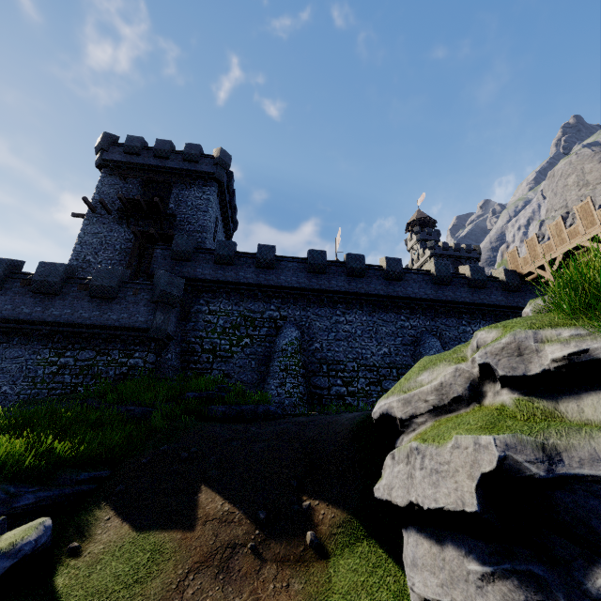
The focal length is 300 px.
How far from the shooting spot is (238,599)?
18.8 feet

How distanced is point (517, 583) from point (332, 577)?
444 cm

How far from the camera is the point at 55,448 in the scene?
9.09m

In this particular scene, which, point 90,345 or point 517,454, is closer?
point 517,454

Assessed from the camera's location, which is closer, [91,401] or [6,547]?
[6,547]

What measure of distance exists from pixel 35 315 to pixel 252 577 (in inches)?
692

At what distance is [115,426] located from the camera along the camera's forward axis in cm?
1088

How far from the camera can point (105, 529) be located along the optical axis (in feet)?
22.9

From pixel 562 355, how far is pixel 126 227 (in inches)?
1101

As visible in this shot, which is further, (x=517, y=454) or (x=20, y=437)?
(x=20, y=437)

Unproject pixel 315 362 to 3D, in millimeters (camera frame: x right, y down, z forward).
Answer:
(1003, 4302, 20703)

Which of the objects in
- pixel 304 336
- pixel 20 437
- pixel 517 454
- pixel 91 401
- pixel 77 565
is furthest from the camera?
pixel 304 336

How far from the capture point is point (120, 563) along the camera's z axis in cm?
614

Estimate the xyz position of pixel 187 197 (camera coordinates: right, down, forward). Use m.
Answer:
(-9.94, -9.03, 26.39)

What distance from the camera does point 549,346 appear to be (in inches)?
161

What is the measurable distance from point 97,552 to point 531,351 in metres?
9.16

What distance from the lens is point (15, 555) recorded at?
487 centimetres

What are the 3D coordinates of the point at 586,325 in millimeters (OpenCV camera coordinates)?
(3500, 305, 3678)

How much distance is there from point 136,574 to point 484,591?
20.5ft

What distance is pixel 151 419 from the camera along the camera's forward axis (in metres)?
12.0

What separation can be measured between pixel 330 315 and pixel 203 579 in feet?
56.7

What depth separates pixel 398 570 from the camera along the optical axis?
6242mm

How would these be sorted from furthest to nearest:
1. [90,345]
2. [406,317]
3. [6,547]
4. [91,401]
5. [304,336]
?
[406,317], [304,336], [90,345], [91,401], [6,547]
